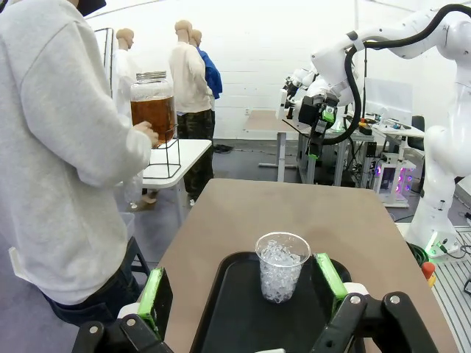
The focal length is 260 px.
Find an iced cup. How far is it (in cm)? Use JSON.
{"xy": [281, 267], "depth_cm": 38.9}
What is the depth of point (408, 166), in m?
2.36
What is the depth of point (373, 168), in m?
2.50
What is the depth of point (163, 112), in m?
0.83
